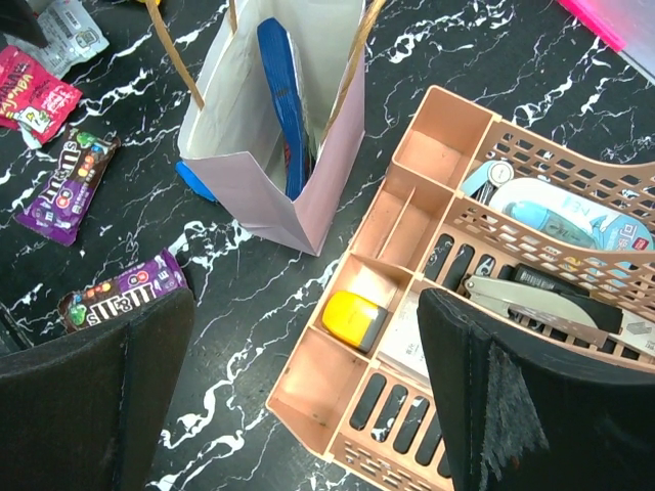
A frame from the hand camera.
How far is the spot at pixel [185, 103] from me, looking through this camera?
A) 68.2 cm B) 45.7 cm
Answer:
B)
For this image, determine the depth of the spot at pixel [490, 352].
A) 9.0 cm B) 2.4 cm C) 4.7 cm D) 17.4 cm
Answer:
A)
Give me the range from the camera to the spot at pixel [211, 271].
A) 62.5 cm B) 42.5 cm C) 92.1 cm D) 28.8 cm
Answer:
B)
